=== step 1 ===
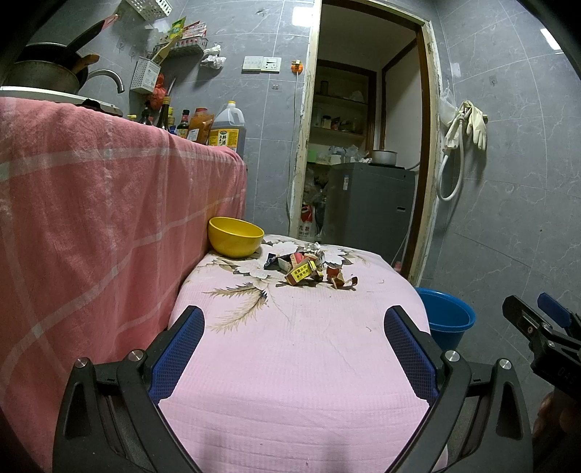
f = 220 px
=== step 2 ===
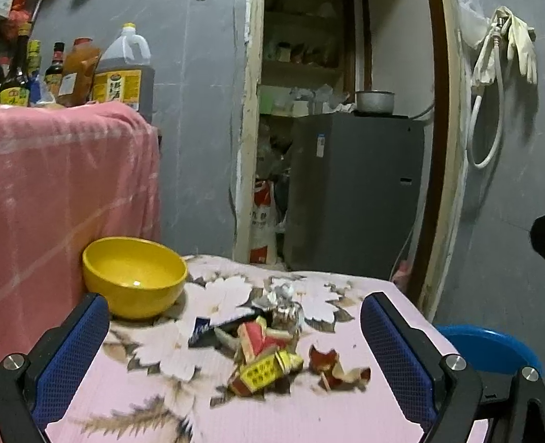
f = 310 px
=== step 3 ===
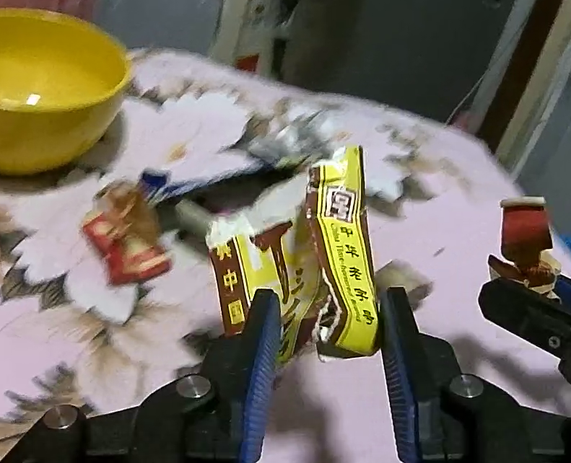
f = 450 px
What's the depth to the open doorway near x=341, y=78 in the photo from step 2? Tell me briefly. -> About 2013 mm.
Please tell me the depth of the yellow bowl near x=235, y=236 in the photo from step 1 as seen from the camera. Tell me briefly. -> Estimated at 467 mm.
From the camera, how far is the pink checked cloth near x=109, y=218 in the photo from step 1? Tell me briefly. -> I'd estimate 143 mm.
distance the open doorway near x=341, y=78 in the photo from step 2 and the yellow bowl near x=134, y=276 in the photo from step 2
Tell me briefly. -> I'd say 2051 mm.
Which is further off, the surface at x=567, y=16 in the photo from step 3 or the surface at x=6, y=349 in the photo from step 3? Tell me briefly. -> My answer is the surface at x=567, y=16 in the photo from step 3.
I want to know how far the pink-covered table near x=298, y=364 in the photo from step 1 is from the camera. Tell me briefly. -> 229 mm, roughly.
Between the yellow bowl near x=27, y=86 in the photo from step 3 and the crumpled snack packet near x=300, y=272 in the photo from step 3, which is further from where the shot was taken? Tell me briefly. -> The yellow bowl is the farther one.
